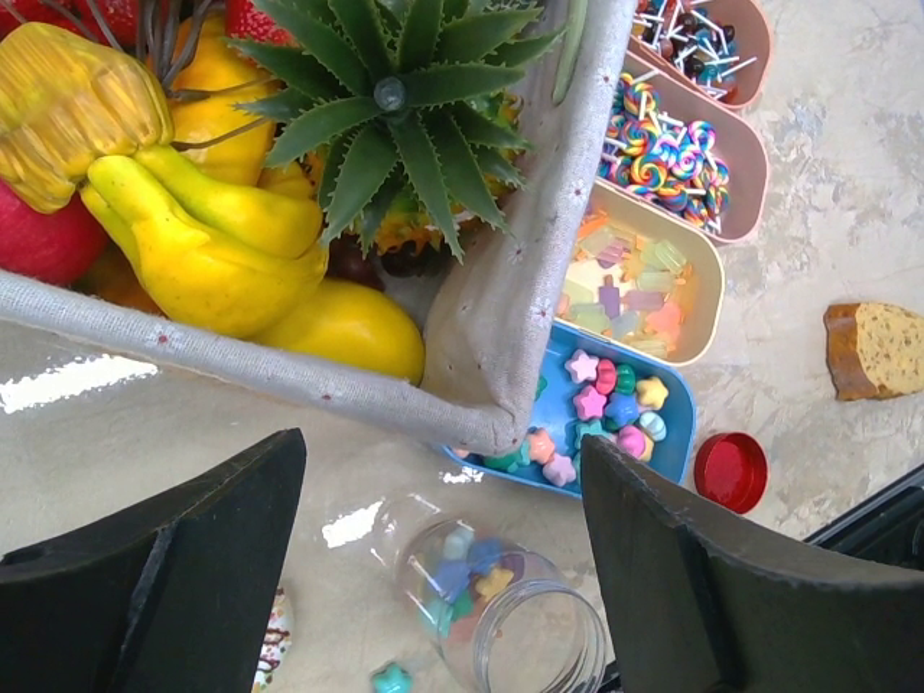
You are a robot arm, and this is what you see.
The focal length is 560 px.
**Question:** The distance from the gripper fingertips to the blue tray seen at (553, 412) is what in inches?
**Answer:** My estimate: 10 in.

